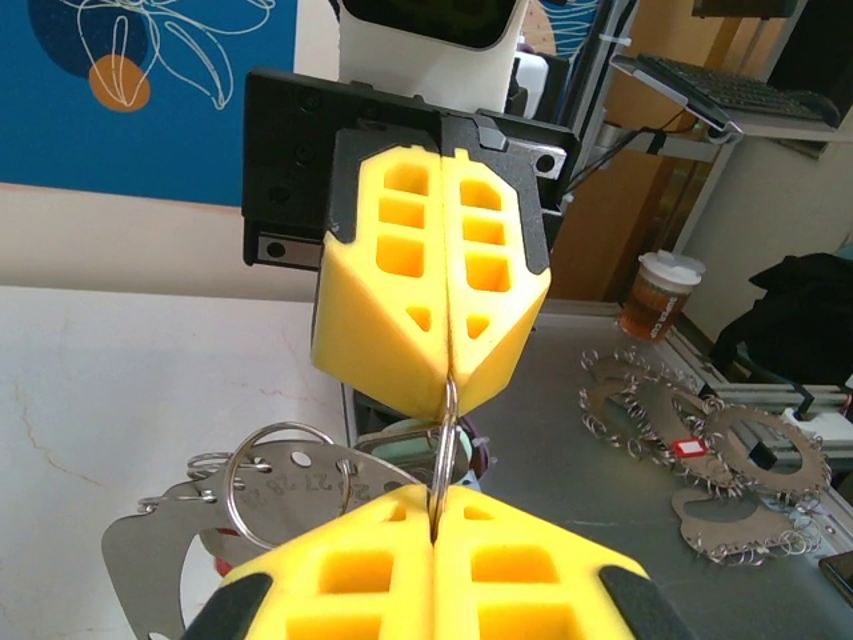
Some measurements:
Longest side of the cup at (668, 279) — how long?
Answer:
14.1 centimeters
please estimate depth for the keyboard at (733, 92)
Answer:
62.7 centimeters
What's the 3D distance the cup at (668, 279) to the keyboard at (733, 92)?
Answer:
26.8 centimeters
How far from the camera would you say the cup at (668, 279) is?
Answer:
78.9 centimeters
